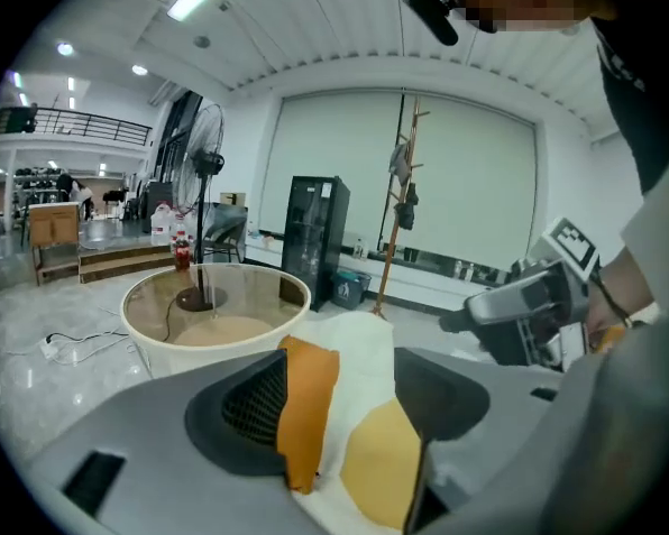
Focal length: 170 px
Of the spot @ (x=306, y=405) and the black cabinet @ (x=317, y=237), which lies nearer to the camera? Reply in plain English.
The spot @ (x=306, y=405) is nearer.
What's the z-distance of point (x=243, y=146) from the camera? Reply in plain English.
Close to 1.98 meters.
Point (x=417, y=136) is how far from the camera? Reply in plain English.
I'd estimate 1.47 meters.
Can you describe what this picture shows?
A wide-angle view of a bright indoor space with a glass-topped table, a standing fan, a coat rack and large windows with pale blinds, with gray gripper parts and orange, white and yellow material up close.
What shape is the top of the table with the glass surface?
The tabletop is round.
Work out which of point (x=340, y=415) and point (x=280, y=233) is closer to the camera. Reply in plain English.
Should be point (x=340, y=415).
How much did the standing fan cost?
Can't tell from the photo.
